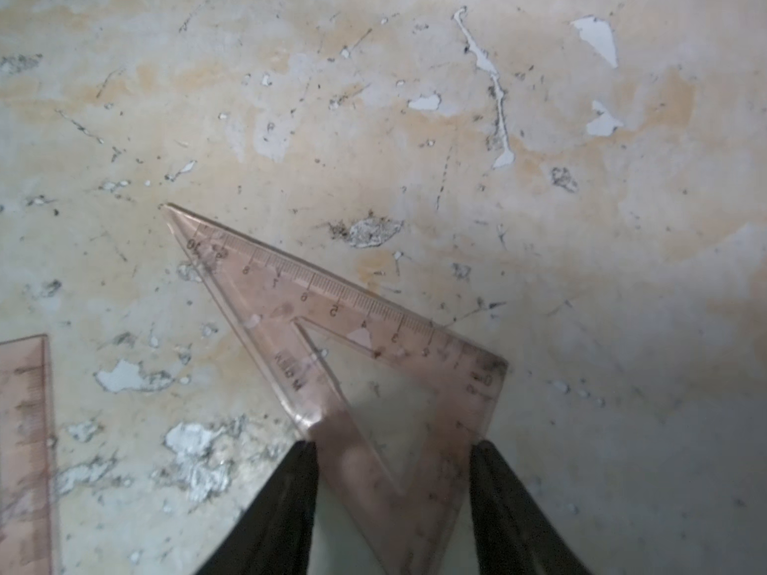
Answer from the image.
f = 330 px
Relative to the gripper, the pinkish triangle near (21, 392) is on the left.
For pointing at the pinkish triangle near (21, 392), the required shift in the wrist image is up.
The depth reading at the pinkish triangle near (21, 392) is 10.1 centimeters.
